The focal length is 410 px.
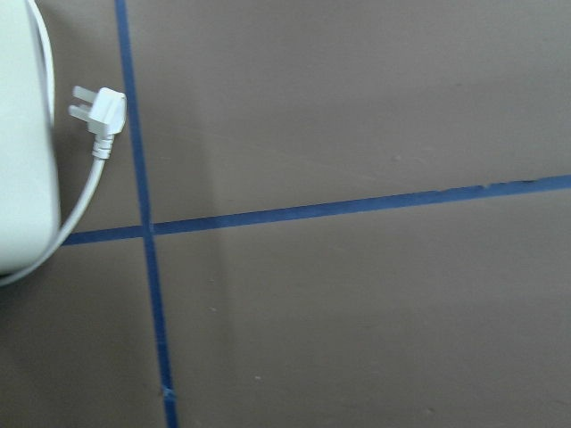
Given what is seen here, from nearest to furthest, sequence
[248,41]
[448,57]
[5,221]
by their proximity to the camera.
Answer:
[5,221] < [448,57] < [248,41]

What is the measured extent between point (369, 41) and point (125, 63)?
0.203 metres

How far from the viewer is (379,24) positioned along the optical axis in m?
0.321

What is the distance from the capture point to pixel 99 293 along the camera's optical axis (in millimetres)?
353

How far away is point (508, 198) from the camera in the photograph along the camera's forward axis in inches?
12.08

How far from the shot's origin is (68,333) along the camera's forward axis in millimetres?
357

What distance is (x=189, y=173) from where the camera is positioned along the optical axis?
34.2cm

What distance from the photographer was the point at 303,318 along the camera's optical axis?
0.328 m

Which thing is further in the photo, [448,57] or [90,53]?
[90,53]

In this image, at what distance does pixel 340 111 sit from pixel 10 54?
25.3cm

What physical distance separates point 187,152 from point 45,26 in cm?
17.4

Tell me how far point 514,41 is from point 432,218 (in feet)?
0.474

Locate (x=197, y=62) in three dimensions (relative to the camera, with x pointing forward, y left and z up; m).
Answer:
(0.342, 0.073, 0.127)

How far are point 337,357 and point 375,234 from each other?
0.100m

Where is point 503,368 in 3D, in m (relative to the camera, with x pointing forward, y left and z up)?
(0.306, -0.161, -0.113)

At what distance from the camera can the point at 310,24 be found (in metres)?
0.329

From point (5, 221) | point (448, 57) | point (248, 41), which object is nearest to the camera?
point (5, 221)

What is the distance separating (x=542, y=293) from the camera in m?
0.303

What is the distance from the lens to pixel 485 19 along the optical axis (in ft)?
1.017

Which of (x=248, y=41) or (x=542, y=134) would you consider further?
(x=248, y=41)

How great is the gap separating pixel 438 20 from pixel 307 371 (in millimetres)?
289

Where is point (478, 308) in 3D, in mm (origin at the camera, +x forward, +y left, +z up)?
(309, -144, -68)

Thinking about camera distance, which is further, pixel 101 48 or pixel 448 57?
pixel 101 48
